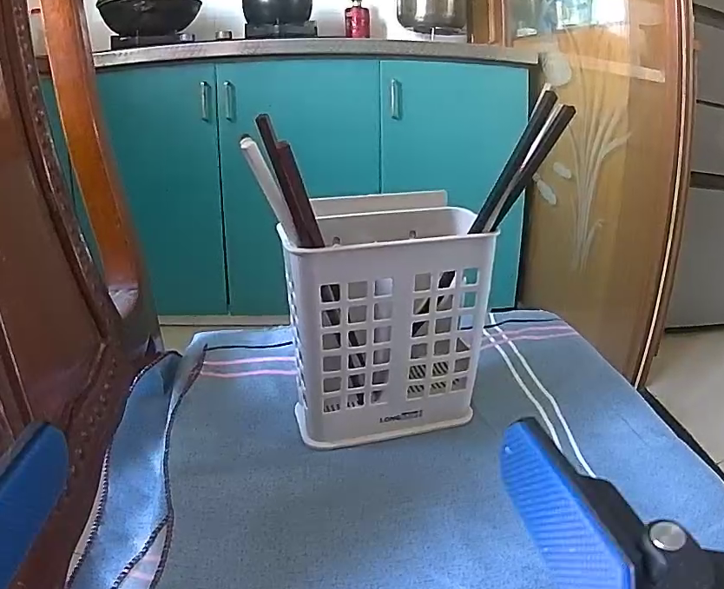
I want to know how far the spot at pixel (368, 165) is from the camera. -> 135.3 centimeters.
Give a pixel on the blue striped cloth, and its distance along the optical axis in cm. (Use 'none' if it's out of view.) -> (348, 584), 24.6 centimeters
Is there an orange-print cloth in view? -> No.
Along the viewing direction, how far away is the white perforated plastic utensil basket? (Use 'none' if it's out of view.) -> 34.0 centimeters.
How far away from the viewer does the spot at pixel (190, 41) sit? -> 124.2 centimeters.
